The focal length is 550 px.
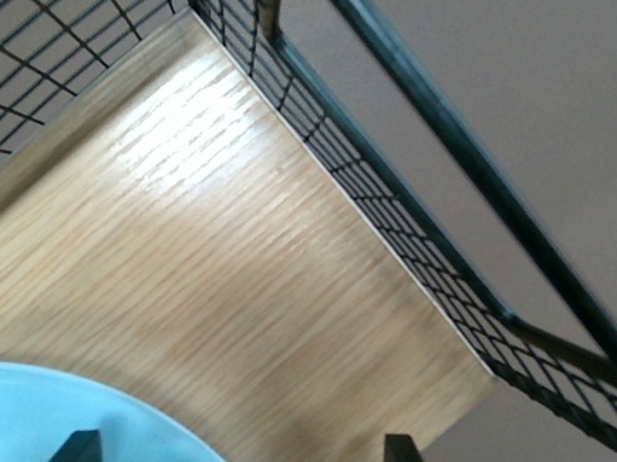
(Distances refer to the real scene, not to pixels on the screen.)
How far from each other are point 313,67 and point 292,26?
27 millimetres

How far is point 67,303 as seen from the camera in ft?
0.532

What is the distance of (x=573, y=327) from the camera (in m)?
0.349

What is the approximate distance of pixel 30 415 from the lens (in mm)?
147

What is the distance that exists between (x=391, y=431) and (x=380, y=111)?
0.207 metres

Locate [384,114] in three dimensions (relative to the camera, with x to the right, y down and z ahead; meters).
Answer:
(0.045, -0.069, 0.331)

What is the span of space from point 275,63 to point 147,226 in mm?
62

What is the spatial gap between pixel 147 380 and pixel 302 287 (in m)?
0.055

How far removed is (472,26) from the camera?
0.335 m

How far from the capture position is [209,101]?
0.539 feet

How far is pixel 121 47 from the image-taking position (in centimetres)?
31.1

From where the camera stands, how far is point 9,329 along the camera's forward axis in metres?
0.161

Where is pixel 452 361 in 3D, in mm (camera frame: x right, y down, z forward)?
(46, 42, 175)

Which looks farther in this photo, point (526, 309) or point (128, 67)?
point (526, 309)

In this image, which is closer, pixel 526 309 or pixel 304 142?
pixel 304 142

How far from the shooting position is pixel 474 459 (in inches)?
13.58

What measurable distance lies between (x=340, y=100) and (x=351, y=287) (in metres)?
0.184

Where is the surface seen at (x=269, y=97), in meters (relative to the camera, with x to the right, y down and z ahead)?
(-0.012, -0.040, 0.167)

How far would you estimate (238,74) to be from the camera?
0.543 ft

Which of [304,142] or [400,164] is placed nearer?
[304,142]

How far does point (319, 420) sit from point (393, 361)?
30mm
